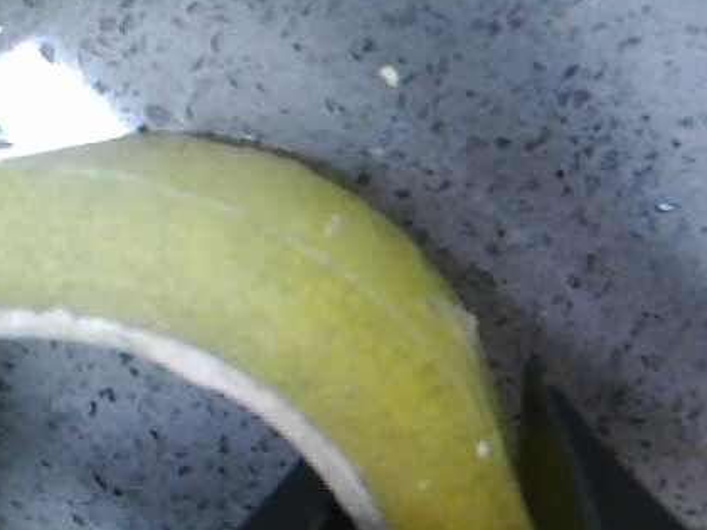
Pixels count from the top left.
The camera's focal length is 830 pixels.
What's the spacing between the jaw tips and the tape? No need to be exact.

Around 52 millimetres.

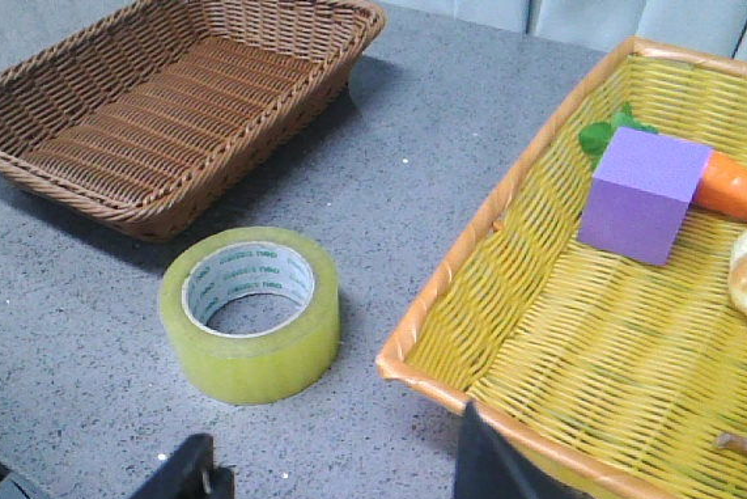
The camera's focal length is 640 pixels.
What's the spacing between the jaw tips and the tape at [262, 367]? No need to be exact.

Around 254 millimetres.

